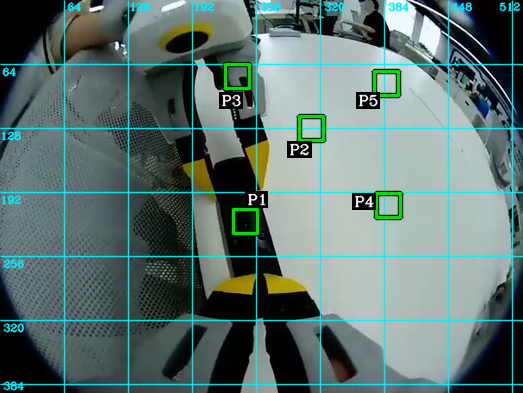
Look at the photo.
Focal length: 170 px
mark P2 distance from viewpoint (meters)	0.205
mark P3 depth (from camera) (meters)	0.108
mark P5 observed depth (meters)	0.270
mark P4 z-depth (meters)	0.155
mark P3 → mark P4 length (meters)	0.197
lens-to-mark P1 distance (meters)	0.146
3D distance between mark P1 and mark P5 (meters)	0.459
